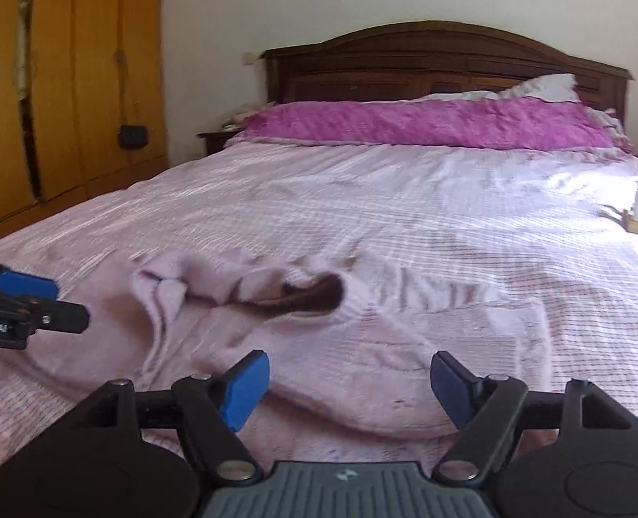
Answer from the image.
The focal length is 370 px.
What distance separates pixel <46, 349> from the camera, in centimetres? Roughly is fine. 26 centimetres
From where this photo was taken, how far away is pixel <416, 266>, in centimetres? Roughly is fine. 39 centimetres
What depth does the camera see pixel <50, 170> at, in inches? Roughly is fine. 69 inches
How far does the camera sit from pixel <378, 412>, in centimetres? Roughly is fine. 19 centimetres
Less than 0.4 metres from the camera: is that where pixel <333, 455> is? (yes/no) Yes
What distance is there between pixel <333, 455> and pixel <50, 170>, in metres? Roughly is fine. 2.31 metres
